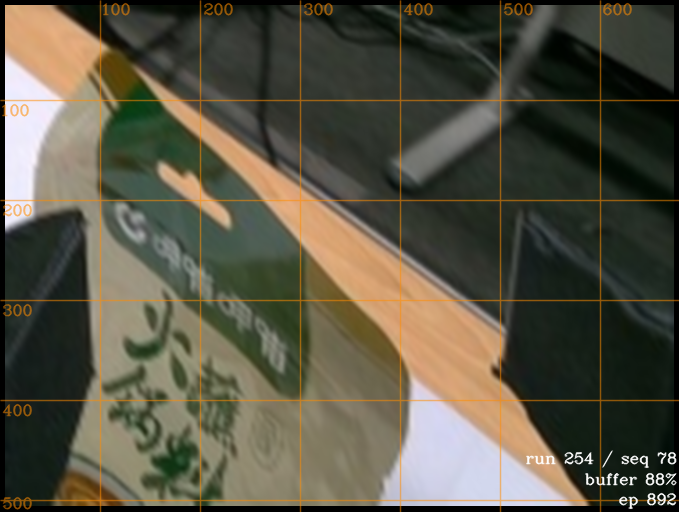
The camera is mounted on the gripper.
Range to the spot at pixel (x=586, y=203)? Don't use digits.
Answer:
Six feet
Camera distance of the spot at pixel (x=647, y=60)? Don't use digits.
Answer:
Five feet
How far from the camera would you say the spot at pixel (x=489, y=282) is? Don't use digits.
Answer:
Five feet
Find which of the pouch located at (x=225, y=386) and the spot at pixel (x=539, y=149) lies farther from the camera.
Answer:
The spot at pixel (x=539, y=149)
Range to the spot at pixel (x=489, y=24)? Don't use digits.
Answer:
Seven feet
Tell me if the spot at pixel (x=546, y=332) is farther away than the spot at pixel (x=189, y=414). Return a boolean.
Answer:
False
